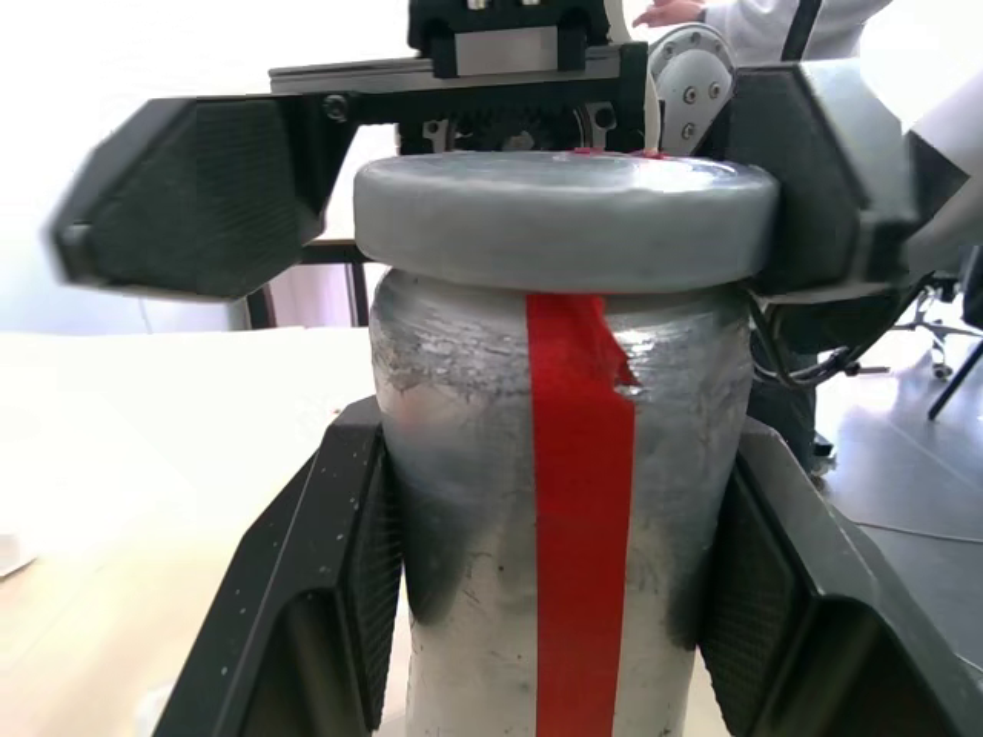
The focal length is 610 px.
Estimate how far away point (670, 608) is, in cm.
7.2
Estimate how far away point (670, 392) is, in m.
0.06
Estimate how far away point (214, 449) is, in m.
0.43
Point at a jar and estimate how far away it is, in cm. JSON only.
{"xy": [553, 584], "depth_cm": 6.7}
